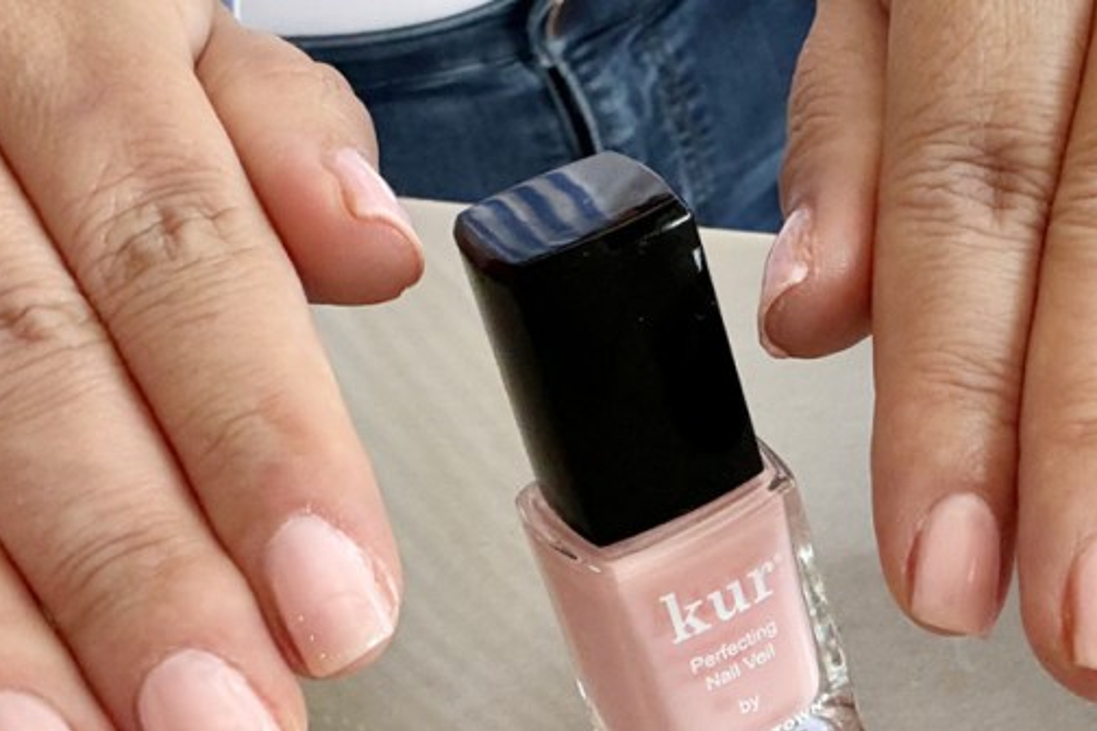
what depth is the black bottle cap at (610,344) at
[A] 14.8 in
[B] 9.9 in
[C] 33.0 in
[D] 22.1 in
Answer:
[B] 9.9 in
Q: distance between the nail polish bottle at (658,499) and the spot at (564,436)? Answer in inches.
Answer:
0.5 in
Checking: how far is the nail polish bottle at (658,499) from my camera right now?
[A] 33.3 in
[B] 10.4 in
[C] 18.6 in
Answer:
[B] 10.4 in
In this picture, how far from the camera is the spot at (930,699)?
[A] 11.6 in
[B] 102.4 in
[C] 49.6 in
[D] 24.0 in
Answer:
[A] 11.6 in
